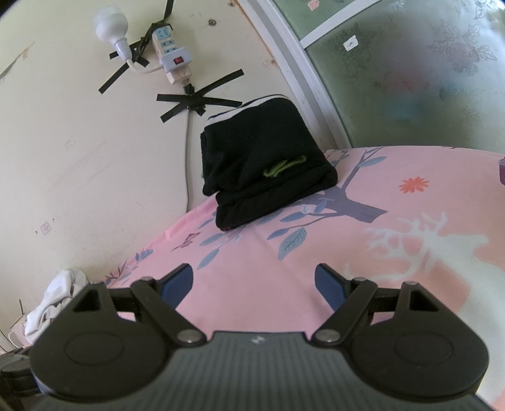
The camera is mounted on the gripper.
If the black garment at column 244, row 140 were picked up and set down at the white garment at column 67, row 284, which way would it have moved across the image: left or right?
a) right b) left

b

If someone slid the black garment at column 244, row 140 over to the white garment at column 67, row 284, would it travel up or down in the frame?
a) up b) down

b

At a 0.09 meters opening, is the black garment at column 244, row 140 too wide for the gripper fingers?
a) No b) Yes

b

